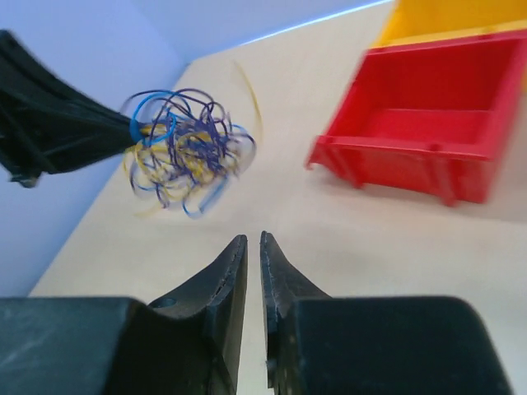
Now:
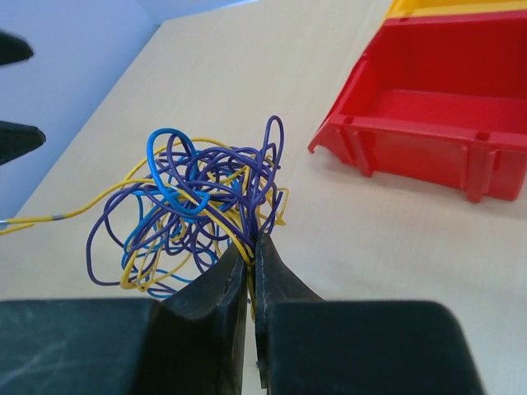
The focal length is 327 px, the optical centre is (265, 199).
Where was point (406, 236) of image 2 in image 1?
[390, 240]
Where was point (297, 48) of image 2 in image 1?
[304, 77]
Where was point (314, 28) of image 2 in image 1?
[319, 57]
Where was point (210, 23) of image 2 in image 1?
[231, 59]
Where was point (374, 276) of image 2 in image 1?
[361, 276]
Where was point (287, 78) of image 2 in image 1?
[295, 104]
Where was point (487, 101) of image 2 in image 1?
[465, 115]
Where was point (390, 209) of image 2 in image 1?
[378, 216]
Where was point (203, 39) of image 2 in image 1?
[225, 74]
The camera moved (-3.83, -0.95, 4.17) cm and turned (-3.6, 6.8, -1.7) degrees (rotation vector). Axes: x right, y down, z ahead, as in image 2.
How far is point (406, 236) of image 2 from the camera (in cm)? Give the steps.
In image 1: (390, 240)
Lens distortion: small
Without the rotation = (390, 240) rotated by (3.6, -6.8, 1.7) degrees = (346, 221)
Shift in x = 346 - 406 = -60 px
Pixels from centre = 346 - 265 = 81 px
Depth = (focal length * move right - pixels from centre * move ahead) / shift = (327 * (-3.83) - 81 * 4.17) / (-60) = (-1252.41 - 337.77) / (-60) = -1590.18 / (-60) = 26.5 cm
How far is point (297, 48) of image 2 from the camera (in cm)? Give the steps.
In image 1: (304, 77)
Lens distortion: small
Without the rotation = (304, 77) rotated by (3.6, -6.8, 1.7) degrees = (269, 55)
Shift in x = 269 - 297 = -28 px
Pixels from centre = 269 - 265 = 4 px
Depth = (focal length * move right - pixels from centre * move ahead) / shift = (327 * (-3.83) - 4 * 4.17) / (-28) = (-1252.41 - 16.68) / (-28) = -1269.09 / (-28) = 45.3 cm
